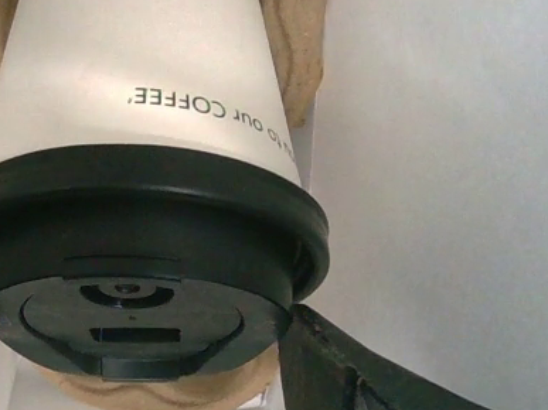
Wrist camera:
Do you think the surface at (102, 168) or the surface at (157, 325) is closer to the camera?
The surface at (102, 168).
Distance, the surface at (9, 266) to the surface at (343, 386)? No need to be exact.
Approximately 6 cm.
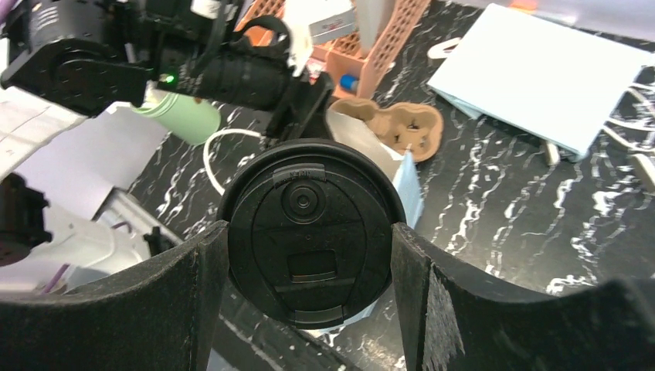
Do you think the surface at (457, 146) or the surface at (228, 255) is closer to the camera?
The surface at (228, 255).
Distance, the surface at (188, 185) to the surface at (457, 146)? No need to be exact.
Approximately 58 cm.
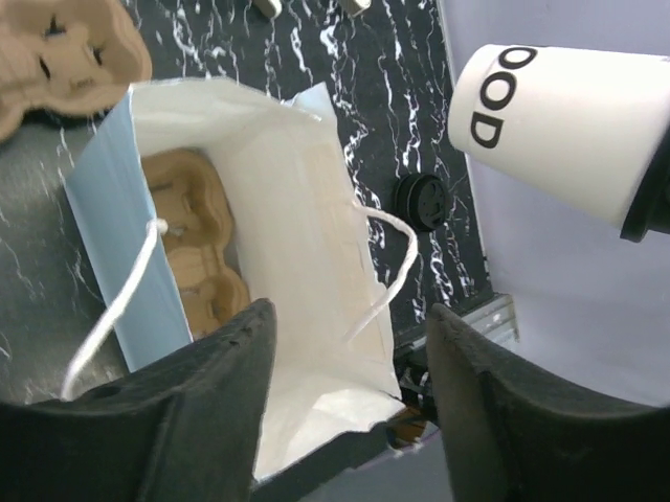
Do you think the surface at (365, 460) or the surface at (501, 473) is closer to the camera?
The surface at (501, 473).
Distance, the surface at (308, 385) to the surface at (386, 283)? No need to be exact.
Approximately 32 cm.
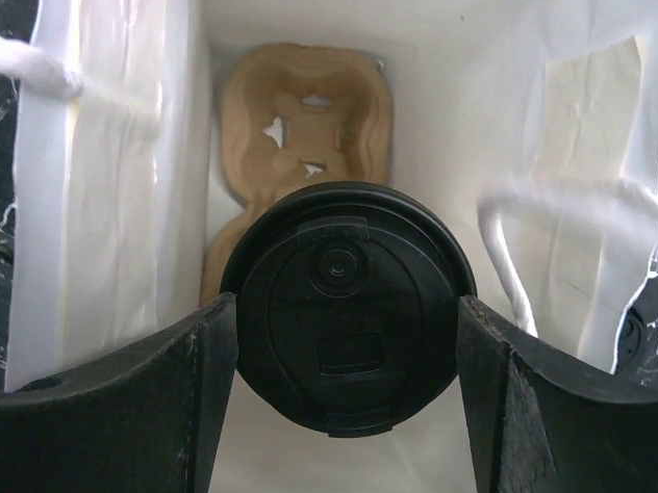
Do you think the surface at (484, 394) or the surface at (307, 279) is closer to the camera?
The surface at (484, 394).
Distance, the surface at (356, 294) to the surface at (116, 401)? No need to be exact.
Approximately 8 cm.
